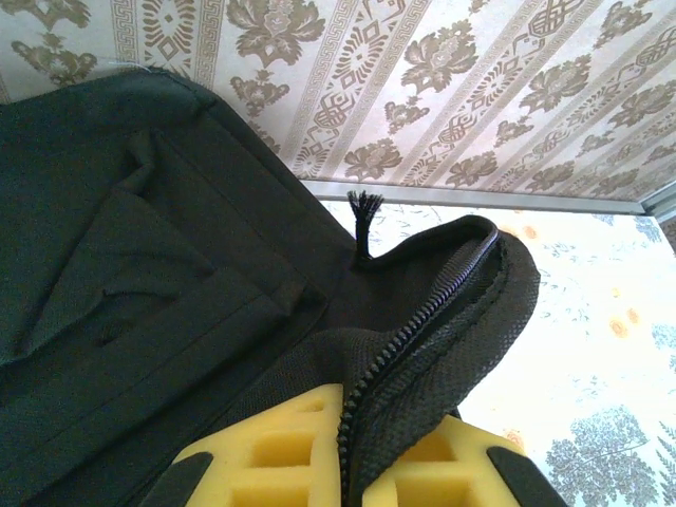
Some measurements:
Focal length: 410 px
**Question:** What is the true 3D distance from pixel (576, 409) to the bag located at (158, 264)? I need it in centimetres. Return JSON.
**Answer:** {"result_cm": 43.6}

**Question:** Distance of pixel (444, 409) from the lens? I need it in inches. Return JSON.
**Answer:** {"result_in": 2.4}

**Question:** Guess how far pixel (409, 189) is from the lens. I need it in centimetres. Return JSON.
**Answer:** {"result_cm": 50.8}

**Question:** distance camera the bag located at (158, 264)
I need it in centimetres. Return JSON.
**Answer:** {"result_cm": 27.0}

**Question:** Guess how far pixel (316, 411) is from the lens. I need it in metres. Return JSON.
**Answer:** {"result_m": 0.079}

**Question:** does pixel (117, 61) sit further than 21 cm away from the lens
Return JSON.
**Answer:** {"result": true}

